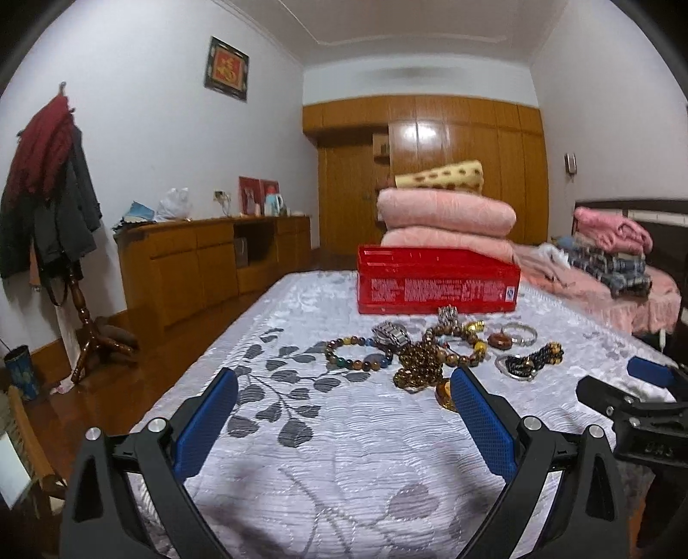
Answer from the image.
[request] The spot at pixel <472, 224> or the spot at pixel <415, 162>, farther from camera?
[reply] the spot at pixel <415, 162>
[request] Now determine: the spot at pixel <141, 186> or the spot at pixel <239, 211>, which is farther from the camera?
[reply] the spot at pixel <239, 211>
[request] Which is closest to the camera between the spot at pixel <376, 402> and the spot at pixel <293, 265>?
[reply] the spot at pixel <376, 402>
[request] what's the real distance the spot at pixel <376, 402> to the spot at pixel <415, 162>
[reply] 11.8 feet
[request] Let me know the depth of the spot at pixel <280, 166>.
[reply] 10.0 feet
